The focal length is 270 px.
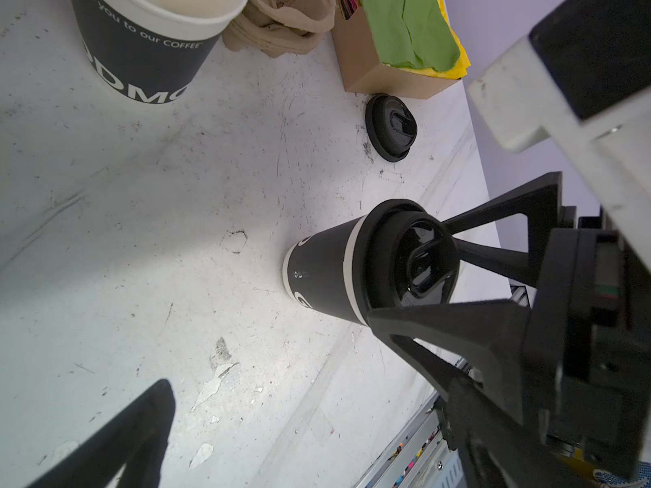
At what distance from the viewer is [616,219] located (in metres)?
0.080

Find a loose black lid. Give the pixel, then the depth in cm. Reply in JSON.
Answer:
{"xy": [391, 127], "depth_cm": 36.5}

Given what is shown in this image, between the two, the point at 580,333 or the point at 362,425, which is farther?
the point at 362,425

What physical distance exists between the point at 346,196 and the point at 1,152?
278 mm

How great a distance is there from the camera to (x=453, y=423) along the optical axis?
0.321 feet

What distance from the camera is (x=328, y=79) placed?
0.331 meters

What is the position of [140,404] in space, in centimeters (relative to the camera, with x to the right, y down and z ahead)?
(-5.4, 4.4, 7.8)

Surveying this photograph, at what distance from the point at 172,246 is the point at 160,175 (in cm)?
5.2

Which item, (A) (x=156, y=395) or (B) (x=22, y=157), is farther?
(B) (x=22, y=157)

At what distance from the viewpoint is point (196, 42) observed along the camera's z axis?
0.465 ft

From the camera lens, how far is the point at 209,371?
21.5 centimetres

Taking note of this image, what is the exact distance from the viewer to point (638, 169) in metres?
0.075

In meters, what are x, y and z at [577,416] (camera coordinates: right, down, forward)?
(0.083, 0.053, 0.095)

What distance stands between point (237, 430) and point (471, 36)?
0.769m

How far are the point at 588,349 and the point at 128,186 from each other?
25.7 centimetres

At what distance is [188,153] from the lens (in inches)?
8.70

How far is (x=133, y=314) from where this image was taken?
7.39 inches

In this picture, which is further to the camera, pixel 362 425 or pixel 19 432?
pixel 362 425
